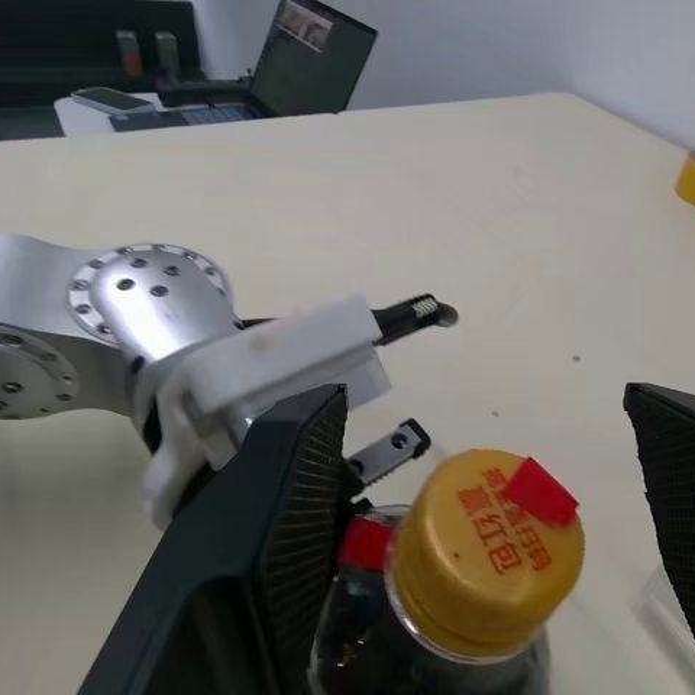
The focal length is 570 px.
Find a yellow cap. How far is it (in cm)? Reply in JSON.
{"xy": [482, 571], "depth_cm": 8.4}
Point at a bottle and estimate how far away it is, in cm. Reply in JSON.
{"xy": [451, 582], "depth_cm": 8.3}
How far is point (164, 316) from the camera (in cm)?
18.9
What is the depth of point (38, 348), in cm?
18.6
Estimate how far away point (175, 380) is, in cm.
14.1
